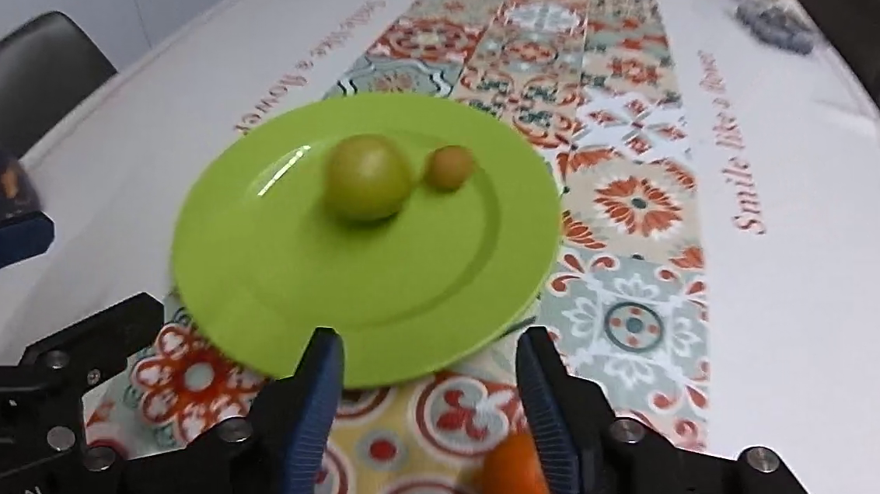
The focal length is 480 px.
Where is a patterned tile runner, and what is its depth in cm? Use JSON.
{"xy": [550, 42], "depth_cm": 43.8}
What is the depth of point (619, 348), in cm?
21.2
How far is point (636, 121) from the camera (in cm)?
34.2
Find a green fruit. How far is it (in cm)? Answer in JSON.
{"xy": [368, 179], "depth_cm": 24.1}
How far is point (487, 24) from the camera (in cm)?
46.8
